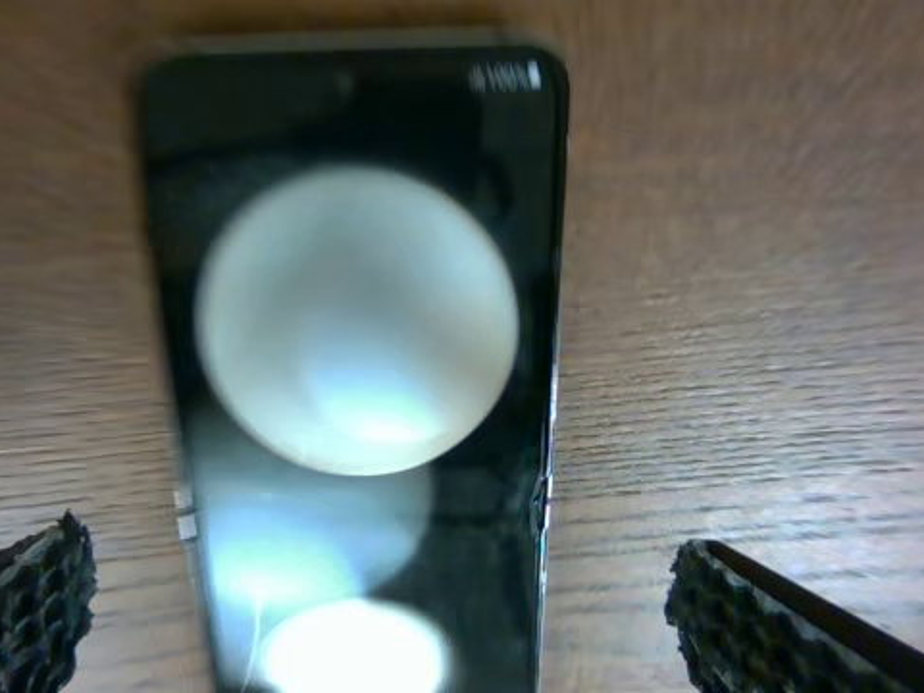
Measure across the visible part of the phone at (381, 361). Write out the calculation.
True span: about 7.5 cm
Edge pixels: (166, 361), (555, 361)
Span in the image = 555 - 166 = 389 px
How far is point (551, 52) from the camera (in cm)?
10.6
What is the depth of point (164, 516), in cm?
13.3
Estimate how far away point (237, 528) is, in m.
0.130
